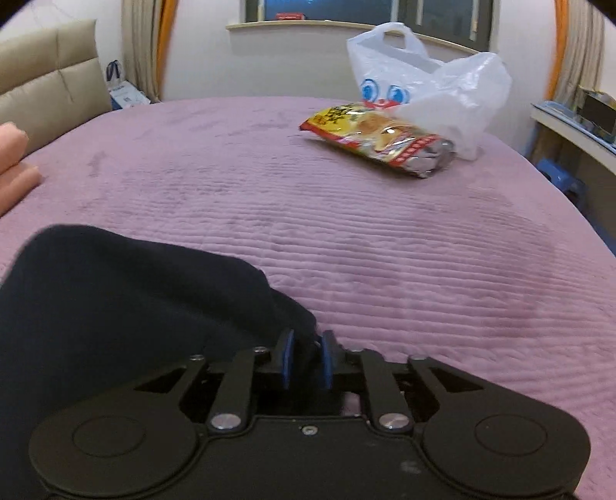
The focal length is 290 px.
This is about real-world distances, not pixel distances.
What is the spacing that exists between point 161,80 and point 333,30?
44.88 inches

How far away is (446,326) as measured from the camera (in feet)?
0.675

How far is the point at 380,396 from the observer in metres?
0.067

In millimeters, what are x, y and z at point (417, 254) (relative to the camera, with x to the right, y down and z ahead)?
(106, -14, 273)

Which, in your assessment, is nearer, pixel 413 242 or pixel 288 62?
pixel 413 242

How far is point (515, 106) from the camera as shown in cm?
125.6

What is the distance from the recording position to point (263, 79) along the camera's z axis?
4.673 ft

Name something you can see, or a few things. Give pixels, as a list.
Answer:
- snack packet [377,140]
- white plastic bag [431,88]
- beige headboard [50,96]
- garment [116,300]

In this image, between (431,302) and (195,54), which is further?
(195,54)

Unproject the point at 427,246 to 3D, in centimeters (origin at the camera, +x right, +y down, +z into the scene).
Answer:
(12.2, -2.3, 28.2)

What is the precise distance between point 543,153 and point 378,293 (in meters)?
1.893

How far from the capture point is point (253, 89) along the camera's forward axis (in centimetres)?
146.4

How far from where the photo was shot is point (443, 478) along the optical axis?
38 mm

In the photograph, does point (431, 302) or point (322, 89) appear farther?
point (322, 89)

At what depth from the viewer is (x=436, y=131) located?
19.90 inches

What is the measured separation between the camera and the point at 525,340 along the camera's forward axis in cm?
19.4

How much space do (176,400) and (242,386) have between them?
19 mm

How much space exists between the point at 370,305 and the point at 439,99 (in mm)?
520
